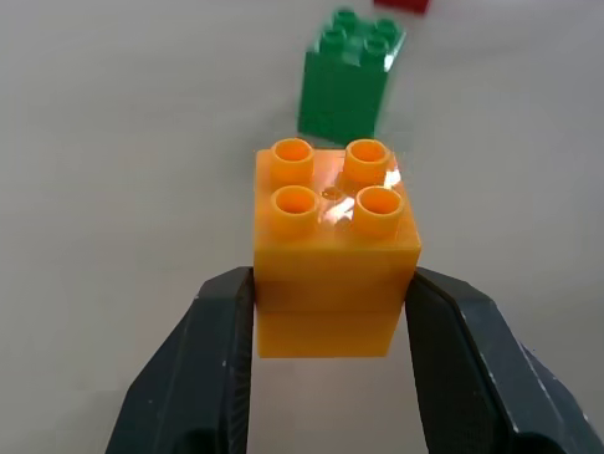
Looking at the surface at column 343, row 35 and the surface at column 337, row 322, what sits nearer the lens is the surface at column 337, row 322.
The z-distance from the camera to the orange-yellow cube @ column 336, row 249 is 4 inches.
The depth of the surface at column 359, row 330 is 4 inches.
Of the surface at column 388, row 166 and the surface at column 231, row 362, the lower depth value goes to the surface at column 231, row 362.
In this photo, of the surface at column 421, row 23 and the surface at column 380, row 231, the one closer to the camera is the surface at column 380, row 231.
